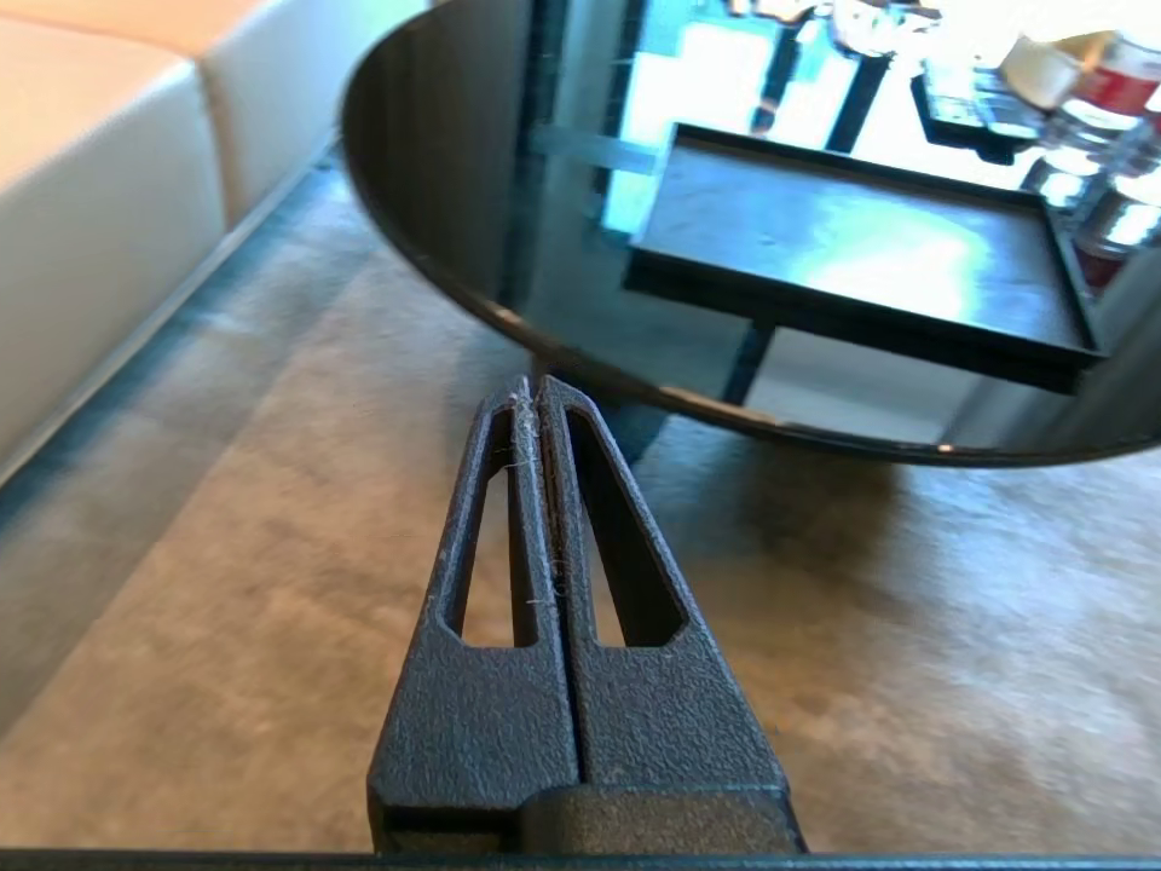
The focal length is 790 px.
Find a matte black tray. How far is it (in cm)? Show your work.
Pixel: (914, 264)
Endpoints: (654, 202), (1083, 301)
Apparent size = √((1083 - 654)² + (301 - 202)²) = 440 px
Actual size ≈ 35.0 cm
Distance = focal length × actual size / apparent size = 790 × 35.0 / 440 = 62.8 cm
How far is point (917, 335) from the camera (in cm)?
60.2
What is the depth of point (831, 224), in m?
0.69
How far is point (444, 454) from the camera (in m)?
1.07
